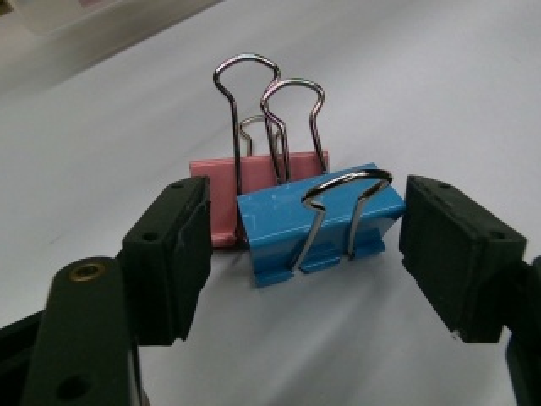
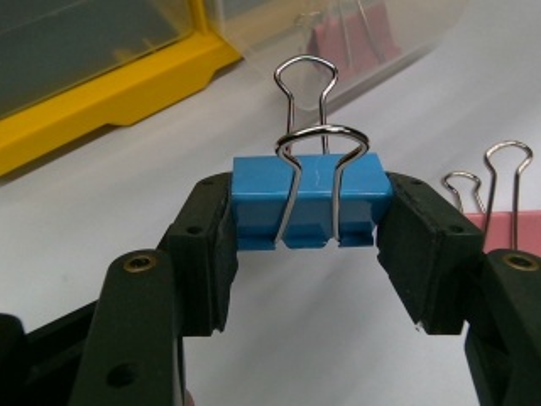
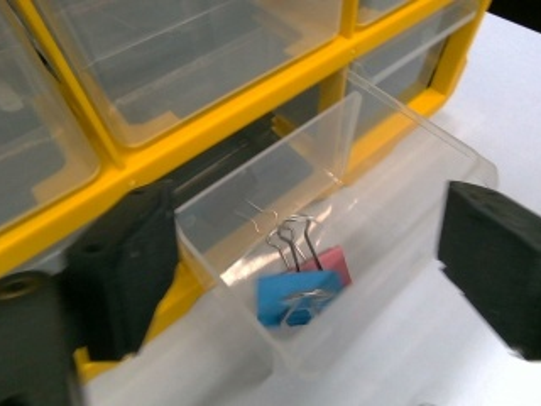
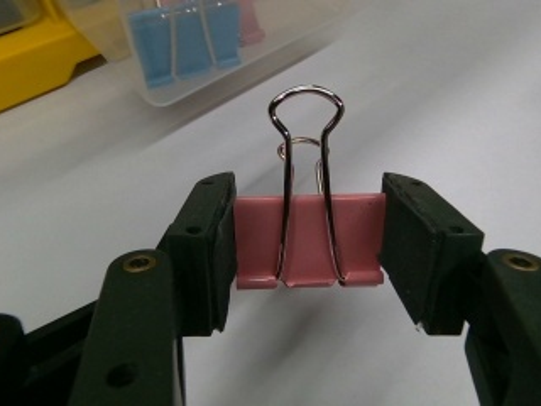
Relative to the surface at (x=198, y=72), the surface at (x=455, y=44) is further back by 7 centimetres.
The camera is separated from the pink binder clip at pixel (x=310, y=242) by 9 centimetres.
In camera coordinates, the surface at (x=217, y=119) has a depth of 18 centimetres.
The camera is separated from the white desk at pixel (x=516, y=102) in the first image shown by 15 centimetres.
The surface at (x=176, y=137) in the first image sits 14 centimetres from the camera.
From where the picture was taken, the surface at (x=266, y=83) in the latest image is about 19 centimetres away.
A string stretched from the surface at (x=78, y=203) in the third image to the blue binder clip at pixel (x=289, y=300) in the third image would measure 12 centimetres.
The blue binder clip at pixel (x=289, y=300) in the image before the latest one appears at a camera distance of 20 centimetres.
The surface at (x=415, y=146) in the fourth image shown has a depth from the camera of 17 centimetres.
